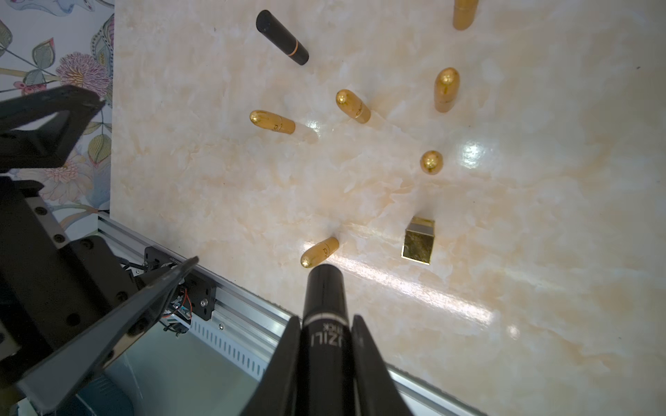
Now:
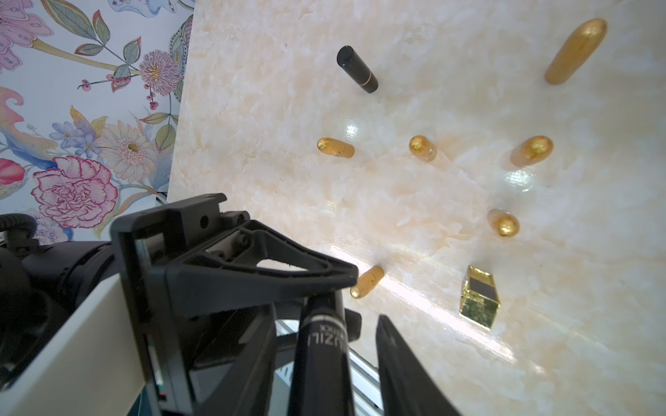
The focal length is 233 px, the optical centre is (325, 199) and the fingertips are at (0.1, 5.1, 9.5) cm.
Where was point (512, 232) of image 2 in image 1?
[435, 165]
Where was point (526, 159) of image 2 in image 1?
[441, 96]
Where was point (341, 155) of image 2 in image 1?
[281, 130]
